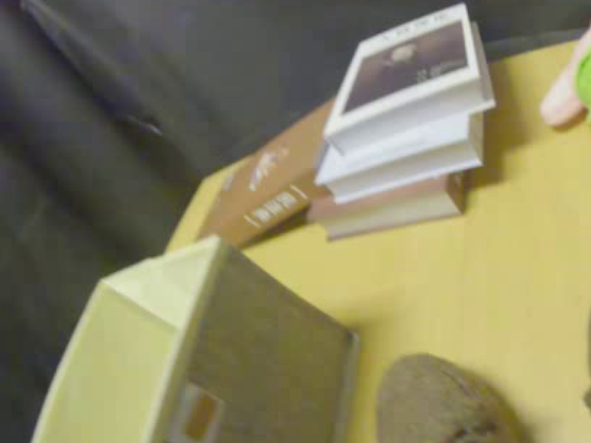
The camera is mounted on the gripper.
(1) Looking at this photo, is point (x=165, y=32) or point (x=565, y=327) farther from where the picture was taken?
Solution: point (x=165, y=32)
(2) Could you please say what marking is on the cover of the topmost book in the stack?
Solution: A dark rectangular picture panel
(3) Depth reading at point (x=471, y=243)? I need it in inches.
Solution: about 15.8 inches
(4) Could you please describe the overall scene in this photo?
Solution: A tilted, slightly blurry view shows a yellowish tabletop with several books, an open box with a pale interior and a rounded brown object. Dark fabric hangs behind the table, and something bright green is partly visible at the right edge.
(5) From the camera's viewpoint, is the brown fabric storage box at pixel (x=191, y=411) closer in than point (x=352, y=170)?
Solution: yes
(6) How far are the brown fabric storage box at pixel (x=191, y=411) and point (x=471, y=243) from each other? I need it in inches.
Solution: about 11.2 inches
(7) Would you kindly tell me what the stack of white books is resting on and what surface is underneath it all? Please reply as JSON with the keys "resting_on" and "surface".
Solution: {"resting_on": "a brown book", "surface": "a yellowish tabletop"}
